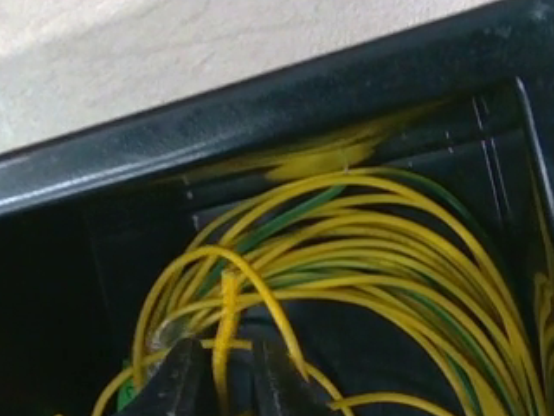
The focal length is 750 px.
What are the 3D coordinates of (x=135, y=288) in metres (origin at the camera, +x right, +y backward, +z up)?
(-0.035, -0.185, -0.020)

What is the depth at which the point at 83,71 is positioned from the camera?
195mm

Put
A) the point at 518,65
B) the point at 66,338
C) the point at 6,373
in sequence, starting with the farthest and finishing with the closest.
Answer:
the point at 66,338, the point at 6,373, the point at 518,65

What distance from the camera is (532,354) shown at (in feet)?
0.516

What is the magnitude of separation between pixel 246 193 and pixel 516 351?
0.222 feet

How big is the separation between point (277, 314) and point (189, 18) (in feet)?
0.252

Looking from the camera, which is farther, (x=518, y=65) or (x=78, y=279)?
(x=78, y=279)

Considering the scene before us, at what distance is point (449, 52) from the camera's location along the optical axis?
0.097 metres

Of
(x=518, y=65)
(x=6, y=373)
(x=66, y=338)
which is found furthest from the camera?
(x=66, y=338)

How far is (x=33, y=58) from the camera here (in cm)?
19.9

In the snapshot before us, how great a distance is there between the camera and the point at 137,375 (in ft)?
0.566

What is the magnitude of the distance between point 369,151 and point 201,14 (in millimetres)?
56

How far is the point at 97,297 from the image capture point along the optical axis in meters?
0.184

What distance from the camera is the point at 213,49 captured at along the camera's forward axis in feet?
0.614

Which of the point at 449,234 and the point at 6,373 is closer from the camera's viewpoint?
the point at 6,373

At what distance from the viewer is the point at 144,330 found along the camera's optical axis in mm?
175

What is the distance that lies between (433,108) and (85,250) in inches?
4.21

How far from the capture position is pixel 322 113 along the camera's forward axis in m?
0.101

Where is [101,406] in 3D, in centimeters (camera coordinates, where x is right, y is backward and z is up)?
(-4.1, -17.0, -4.6)

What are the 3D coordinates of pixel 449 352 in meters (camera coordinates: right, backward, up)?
(0.037, -0.163, -0.031)

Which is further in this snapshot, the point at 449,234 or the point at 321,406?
the point at 449,234

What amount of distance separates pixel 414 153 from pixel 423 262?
2.5 centimetres
